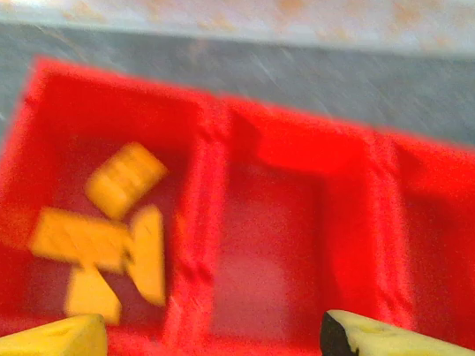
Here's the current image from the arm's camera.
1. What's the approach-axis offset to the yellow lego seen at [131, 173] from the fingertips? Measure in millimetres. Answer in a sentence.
In the pointing direction, the distance still to close between the jaws and the yellow lego seen at [131, 173] is 176 mm.
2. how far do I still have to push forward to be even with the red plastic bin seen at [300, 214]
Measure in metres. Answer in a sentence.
The forward offset of the red plastic bin seen at [300, 214] from the gripper's fingertips along the gripper's pointing direction is 0.198 m.
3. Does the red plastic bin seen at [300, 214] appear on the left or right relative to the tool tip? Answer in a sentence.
To line up with the red plastic bin seen at [300, 214], the gripper must shift right.
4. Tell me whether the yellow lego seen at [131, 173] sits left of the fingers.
Yep.
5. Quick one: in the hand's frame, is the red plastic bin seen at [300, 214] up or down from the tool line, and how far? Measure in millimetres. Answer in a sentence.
The up/down move of the end effector in its own frame that lines it up with the red plastic bin seen at [300, 214] is 69 mm down.
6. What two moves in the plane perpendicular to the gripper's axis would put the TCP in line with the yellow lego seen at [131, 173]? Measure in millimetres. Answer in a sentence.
In the gripper's frame, pointing the fingers straight at the yellow lego seen at [131, 173] calls for a shift of 60 mm left and 24 mm down.
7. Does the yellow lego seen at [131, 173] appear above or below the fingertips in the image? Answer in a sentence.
The yellow lego seen at [131, 173] appears above the fingertips in the image.
